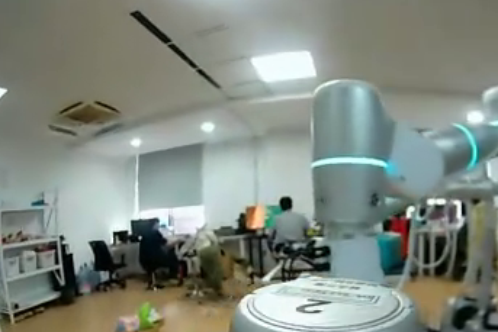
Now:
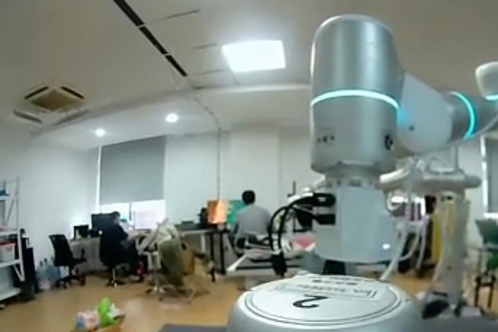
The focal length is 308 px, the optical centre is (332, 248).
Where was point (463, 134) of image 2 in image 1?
[466, 165]
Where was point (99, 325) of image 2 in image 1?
[139, 329]
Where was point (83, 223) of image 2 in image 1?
[122, 229]
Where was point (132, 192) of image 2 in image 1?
[171, 198]
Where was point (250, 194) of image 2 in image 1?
[287, 201]
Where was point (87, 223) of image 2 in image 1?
[127, 229]
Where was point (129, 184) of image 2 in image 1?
[168, 191]
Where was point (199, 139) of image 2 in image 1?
[236, 146]
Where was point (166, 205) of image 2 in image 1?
[205, 210]
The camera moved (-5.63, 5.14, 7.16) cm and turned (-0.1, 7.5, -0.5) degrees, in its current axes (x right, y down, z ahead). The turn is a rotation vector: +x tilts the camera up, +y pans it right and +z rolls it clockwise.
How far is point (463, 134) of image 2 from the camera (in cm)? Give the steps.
Same point in image 1: (466, 165)
Lens distortion: too large to triangulate
Estimated depth ~ 51.4 cm
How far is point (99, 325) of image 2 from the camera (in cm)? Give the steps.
Same point in image 1: (139, 329)
Lens distortion: too large to triangulate
Estimated depth ~ 180.3 cm
